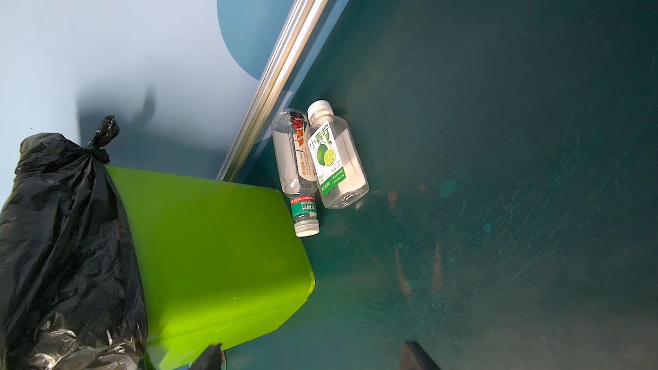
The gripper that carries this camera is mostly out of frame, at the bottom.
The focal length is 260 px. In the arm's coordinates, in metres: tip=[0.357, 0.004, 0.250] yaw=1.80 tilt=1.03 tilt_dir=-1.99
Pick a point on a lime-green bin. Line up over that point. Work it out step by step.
Lime-green bin: pixel (213, 245)
Spot straight below the gripper: (508, 280)
Gap right in the image ≈ -0.312 m
Gap up in the image ≈ 0.023 m
Image right, in the arm's axes = (cos(yaw), sin(yaw)) = (cos(1.80), sin(1.80)) = (-0.227, 0.974)
Image up, in the arm's axes = (-sin(yaw), cos(yaw)) = (-0.974, -0.227)
Move = gap right × image right + gap up × image up = -0.312 × (-0.227, 0.974) + 0.023 × (-0.974, -0.227) = (0.048, -0.309) m
Target = tip + move = (0.357, 0.004) + (0.048, -0.309) = (0.405, -0.305) m
Distance to move = √(0.048² + (-0.309)²) = 0.313 m
Lined up before the move (within 0.02 m)? 0.313 ≥ 0.02, so no
